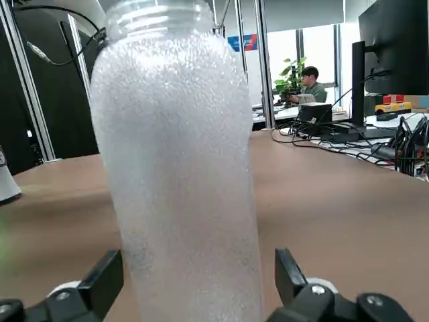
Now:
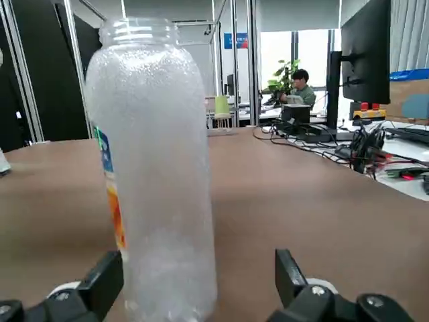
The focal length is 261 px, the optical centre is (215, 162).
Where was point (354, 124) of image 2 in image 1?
[378, 119]
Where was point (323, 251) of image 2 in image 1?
[410, 290]
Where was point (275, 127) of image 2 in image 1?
[294, 129]
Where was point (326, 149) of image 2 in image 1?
[360, 150]
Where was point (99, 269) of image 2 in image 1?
on the gripper
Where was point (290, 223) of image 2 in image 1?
[349, 246]
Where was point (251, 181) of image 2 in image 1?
[285, 193]
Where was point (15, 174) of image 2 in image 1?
[26, 197]
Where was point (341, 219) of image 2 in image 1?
[413, 238]
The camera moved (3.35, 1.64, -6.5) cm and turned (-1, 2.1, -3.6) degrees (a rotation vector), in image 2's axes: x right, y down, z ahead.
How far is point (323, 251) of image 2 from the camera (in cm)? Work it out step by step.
Same point in image 1: (410, 290)
Lens distortion: small
Corrected for the turn = (410, 290) rotated by (1, -2.1, 3.6) degrees = (386, 292)
Disparity in x = 386 − 323 = 63 px
Pixels from centre = 386 − 215 = 171 px
Depth = (focal length × move right − pixels from centre × move ahead) / disparity = (261 × 3.35 − 171 × (-6.5)) / 63 = (874.35 − (-1111.5)) / 63 = 1985.85 / 63 = 31.5 cm
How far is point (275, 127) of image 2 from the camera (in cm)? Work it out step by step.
Same point in image 1: (294, 129)
Lens distortion: small
Corrected for the turn = (294, 129) rotated by (1, -2.1, 3.6) degrees = (286, 129)
Disparity in x = 286 − 275 = 11 px
Pixels from centre = 286 − 215 = 71 px
Depth = (focal length × move right − pixels from centre × move ahead) / disparity = (261 × 3.35 − 71 × (-6.5)) / 11 = (874.35 − (-461.5)) / 11 = 1335.85 / 11 = 121.4 cm
